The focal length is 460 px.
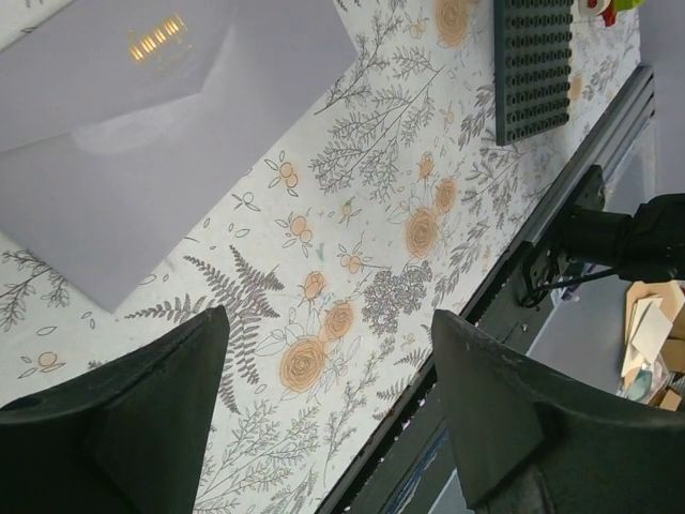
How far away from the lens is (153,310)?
9.64 inches

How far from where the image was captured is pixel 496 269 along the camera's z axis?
48.4 cm

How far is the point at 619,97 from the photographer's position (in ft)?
2.10

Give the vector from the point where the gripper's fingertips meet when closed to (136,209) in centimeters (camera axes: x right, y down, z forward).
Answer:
(-9.9, -4.4, 8.0)

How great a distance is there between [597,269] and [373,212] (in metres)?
0.44

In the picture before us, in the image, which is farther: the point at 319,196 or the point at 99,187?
the point at 319,196

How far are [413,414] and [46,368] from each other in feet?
1.02

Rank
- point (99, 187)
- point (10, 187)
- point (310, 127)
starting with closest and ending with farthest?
point (10, 187)
point (99, 187)
point (310, 127)

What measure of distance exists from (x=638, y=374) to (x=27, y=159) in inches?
41.43

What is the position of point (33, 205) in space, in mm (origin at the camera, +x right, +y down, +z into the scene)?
(-137, -23, 200)

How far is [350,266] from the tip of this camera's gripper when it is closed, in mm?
190

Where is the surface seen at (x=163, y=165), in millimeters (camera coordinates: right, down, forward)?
(-92, -47, 235)

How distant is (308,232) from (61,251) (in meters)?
0.15

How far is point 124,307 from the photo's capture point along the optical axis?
0.769 feet

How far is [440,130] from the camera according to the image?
1.244 feet

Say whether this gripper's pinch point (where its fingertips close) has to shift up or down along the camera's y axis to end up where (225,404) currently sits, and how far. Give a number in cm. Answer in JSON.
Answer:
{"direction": "down", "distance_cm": 7.2}

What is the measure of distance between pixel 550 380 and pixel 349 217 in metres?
0.25

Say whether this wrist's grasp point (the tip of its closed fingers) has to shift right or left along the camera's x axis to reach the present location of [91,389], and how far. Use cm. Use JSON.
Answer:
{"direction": "left", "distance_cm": 4.0}

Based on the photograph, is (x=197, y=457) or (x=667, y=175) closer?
(x=197, y=457)

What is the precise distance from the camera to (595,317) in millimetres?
706

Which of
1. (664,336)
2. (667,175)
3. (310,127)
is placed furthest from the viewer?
(664,336)

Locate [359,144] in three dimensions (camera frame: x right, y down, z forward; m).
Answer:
(0.011, -0.079, 0.322)

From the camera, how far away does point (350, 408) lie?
1.205ft

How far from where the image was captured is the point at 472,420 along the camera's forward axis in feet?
0.35

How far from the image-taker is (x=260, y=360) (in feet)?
0.98

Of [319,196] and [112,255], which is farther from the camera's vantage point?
[319,196]

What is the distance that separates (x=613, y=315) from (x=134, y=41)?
79.6 centimetres
